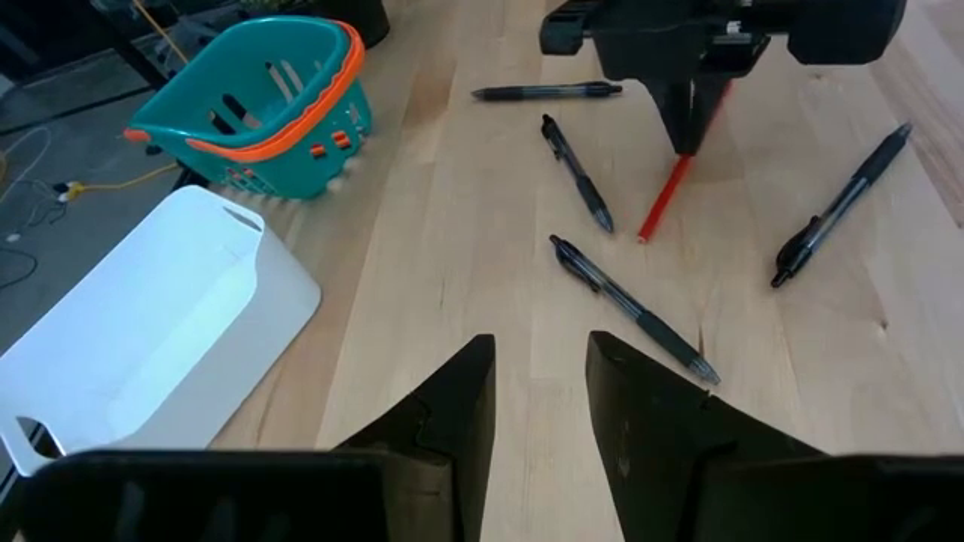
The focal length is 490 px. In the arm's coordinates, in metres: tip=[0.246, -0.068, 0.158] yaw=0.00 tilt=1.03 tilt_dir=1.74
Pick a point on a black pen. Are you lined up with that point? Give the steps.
Black pen: pixel (553, 136)
Spot straight below the gripper: (601, 520)
Error right in the image ~ 0.003 m
Error up in the image ~ 0.280 m
Image right, in the arm's axes = (cos(yaw), sin(yaw)) = (cos(0.00), sin(0.00)) = (1.000, 0.000)
Image up, in the arm's axes = (-sin(yaw), cos(yaw)) = (0.000, 1.000)
Move = error right * image right + error up * image up = 0.003 * (1.000, 0.000) + 0.280 * (0.000, 1.000) = (0.003, 0.280) m
New position = tip + move = (0.246, -0.068) + (0.003, 0.280) = (0.249, 0.212) m
Distance to move = sqrt(0.003**2 + 0.280**2) = 0.280 m
Lined up (within 0.02 m)? 0.280 >= 0.02, so no
